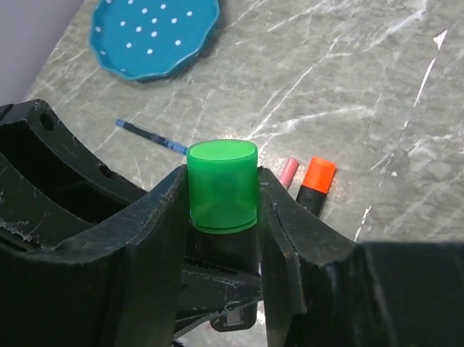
Input: Along the direction of approach, how far does the marker at [314, 190] lie ahead of the tips, in meters?
Output: 0.119
Input: How far would the fingers have to move in a straight line to touch the thin blue pen, in meters?
Output: 0.316
Input: what's the side-to-side gap from the fingers to the green cap
[meters] Use signs: + is right.
Output: +0.001
Input: If I wanted my jaws lined up with the marker at [314, 190], how far would I slide sideways, in meters? Use signs: + is right.
Output: +0.085
